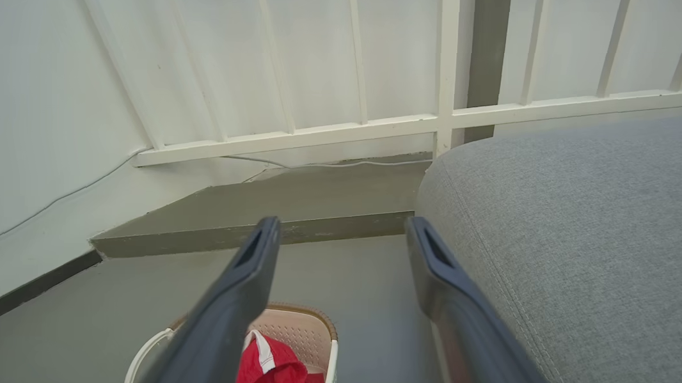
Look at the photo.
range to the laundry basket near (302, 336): 49.0 cm
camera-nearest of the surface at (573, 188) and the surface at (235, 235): the surface at (573, 188)
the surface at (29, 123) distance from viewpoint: 68.4 cm
